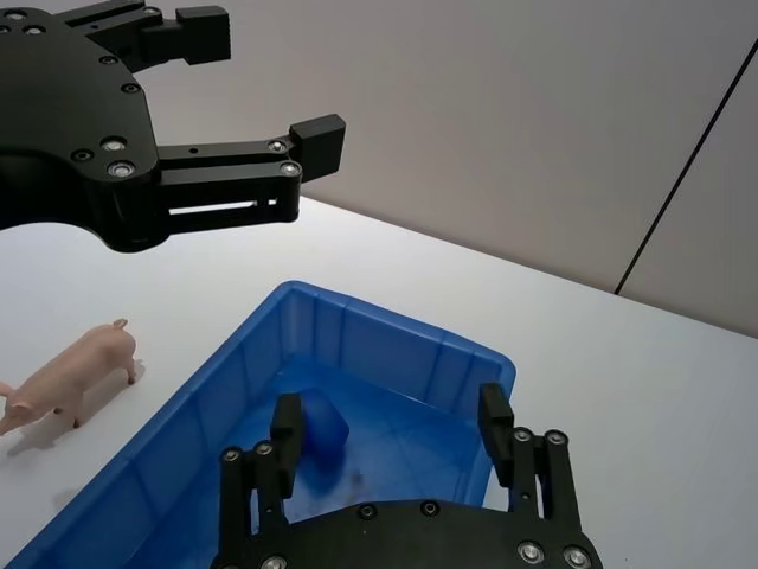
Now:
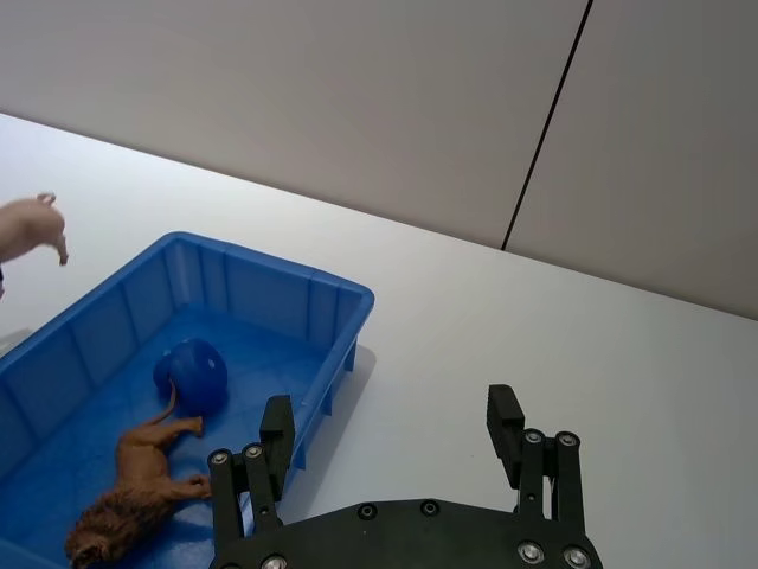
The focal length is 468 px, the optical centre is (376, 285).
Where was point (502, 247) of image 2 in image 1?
[616, 291]
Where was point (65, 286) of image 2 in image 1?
[166, 326]
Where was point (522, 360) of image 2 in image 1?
[660, 434]
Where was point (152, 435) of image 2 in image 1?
hidden
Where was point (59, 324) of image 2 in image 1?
[186, 395]
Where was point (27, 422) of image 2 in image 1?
[151, 502]
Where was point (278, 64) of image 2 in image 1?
[384, 89]
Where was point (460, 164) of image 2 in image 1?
[578, 201]
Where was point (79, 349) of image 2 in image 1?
[201, 418]
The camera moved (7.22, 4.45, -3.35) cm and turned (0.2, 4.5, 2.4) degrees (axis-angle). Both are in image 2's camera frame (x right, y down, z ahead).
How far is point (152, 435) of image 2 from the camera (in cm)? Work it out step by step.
Same point in image 1: hidden, so can't triangulate
Depth ≈ 29.6 cm
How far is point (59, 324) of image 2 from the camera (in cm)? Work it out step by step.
Same point in image 1: (186, 395)
Lens distortion: small
Corrected for the turn = (186, 395) rotated by (-0.2, -4.5, -2.4) degrees = (147, 410)
Disparity in x = 147 - 59 = 88 px
Pixels from centre = 147 - 376 = -229 px
Depth = (focal length × move right - pixels from centre × move ahead) / disparity = (468 × 7.22 - (-229) × (-3.35)) / 88 = (3378.96 - 767.15) / 88 = 2611.81 / 88 = 29.7 cm
